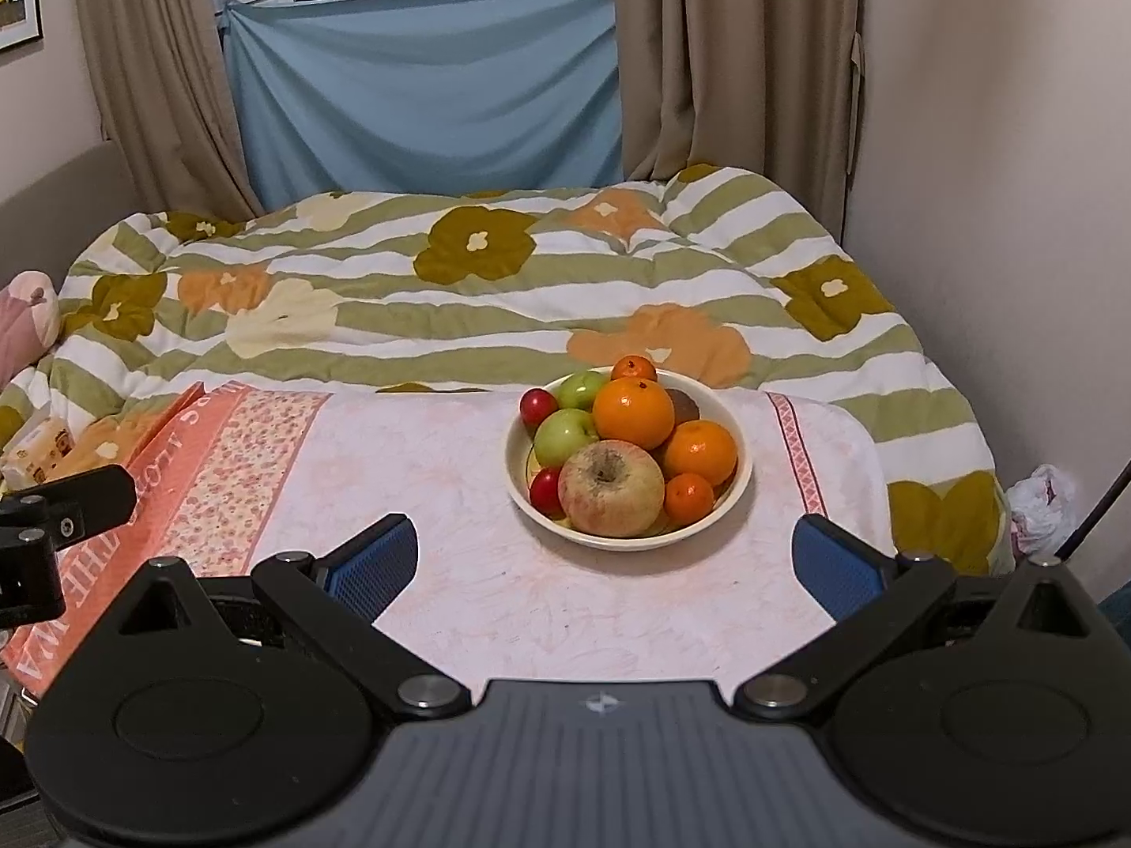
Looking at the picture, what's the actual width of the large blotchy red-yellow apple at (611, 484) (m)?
Around 0.070 m.

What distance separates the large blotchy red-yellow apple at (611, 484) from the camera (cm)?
Around 39.0 cm.

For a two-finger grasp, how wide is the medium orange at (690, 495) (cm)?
Around 3.5 cm.

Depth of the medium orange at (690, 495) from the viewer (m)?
Around 0.406 m.

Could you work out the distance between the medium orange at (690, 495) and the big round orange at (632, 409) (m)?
Around 0.076 m.

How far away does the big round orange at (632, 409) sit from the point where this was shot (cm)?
Around 43.2 cm.

